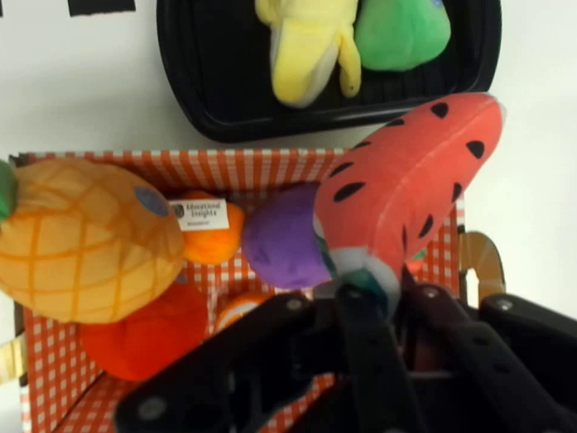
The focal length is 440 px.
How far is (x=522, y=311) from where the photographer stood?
116 millimetres

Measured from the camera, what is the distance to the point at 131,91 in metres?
0.345

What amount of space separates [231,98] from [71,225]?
0.187 metres

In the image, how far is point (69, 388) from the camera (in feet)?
0.952

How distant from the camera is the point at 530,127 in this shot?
37.5 centimetres

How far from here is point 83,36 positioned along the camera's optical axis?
34.0cm

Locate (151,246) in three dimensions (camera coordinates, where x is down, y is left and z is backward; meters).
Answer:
(0.015, 0.070, -0.224)

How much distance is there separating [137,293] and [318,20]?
20.6cm

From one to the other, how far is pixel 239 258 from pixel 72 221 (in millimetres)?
163

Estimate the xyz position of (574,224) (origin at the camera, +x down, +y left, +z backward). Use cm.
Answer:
(0.6, -24.7, -38.4)

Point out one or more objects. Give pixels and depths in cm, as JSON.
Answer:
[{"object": "box", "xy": [234, 162], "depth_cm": 26.5}, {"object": "tray", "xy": [230, 66], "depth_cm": 34.8}]

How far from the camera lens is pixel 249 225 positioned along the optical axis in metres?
0.301

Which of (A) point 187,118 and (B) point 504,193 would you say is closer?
(A) point 187,118

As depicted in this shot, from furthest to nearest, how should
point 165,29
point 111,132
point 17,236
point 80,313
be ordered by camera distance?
point 111,132, point 165,29, point 80,313, point 17,236

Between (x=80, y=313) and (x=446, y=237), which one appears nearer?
(x=80, y=313)

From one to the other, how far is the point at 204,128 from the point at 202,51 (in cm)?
7.0

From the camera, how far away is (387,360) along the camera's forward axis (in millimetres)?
91

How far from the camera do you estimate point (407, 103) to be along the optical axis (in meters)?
0.335
